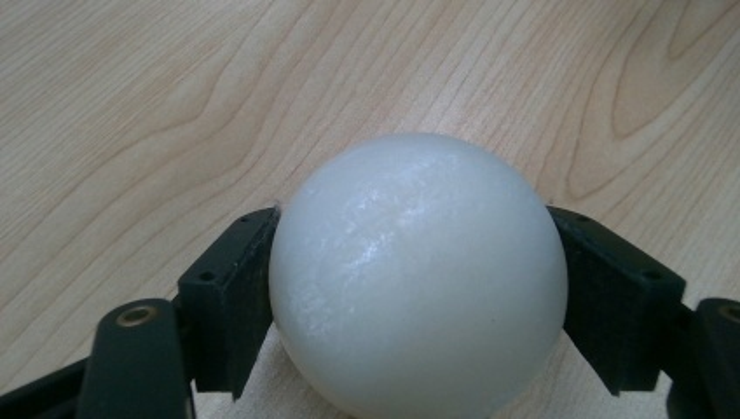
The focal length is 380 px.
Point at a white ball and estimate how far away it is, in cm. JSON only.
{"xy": [419, 278], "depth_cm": 6.6}
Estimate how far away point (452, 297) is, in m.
0.07
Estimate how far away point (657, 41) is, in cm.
13.4
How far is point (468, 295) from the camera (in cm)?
6.6
